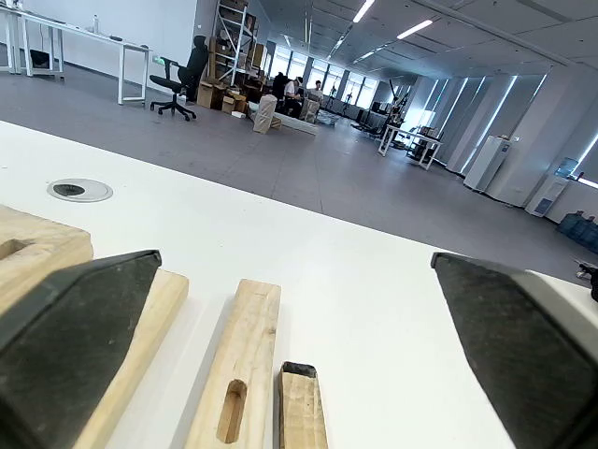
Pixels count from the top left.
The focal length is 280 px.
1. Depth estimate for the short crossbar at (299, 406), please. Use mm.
The depth is 160 mm.
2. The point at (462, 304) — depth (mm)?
About 78 mm from the camera.
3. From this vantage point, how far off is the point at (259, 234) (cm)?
The depth is 34.3 cm.
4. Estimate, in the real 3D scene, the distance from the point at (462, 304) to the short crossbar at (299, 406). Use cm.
Roughly 12.0 cm.
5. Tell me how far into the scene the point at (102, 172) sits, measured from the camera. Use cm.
Its depth is about 36.3 cm.
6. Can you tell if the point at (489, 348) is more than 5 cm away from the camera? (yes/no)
Yes
